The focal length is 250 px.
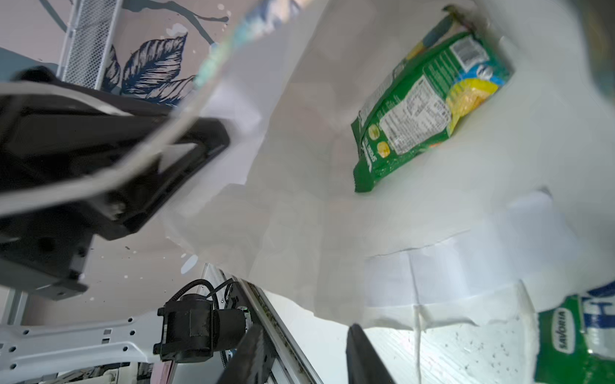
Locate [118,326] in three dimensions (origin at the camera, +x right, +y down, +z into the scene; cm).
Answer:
(-26.9, 18.0, 34.8)

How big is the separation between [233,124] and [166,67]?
1.878 ft

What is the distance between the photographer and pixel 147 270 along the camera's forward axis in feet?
2.13

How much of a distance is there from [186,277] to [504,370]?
2.403 ft

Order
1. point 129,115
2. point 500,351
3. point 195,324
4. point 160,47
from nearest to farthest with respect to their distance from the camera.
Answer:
point 129,115 → point 500,351 → point 195,324 → point 160,47

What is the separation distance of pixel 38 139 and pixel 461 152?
276 mm

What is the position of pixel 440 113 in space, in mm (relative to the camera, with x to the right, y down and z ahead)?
(118, -66, 224)

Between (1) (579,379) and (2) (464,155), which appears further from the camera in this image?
(2) (464,155)

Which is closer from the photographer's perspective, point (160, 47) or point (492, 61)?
point (492, 61)

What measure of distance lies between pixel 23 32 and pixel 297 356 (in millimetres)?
699

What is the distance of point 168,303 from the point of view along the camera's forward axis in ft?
1.26

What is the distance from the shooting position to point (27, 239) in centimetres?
10.1

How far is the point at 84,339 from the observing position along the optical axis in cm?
32.7

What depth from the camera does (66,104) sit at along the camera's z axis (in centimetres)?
10.8

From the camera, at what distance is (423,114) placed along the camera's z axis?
232 mm

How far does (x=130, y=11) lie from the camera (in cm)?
51.0

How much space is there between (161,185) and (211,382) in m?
0.58

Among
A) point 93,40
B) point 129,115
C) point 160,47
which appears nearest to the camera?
point 129,115

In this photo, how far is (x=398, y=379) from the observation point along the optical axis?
0.24 m

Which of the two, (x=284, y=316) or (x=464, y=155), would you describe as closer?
(x=464, y=155)

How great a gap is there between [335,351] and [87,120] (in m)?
0.32

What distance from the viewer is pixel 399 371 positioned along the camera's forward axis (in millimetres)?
237

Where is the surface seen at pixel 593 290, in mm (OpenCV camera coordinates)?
(160, 52, 140)
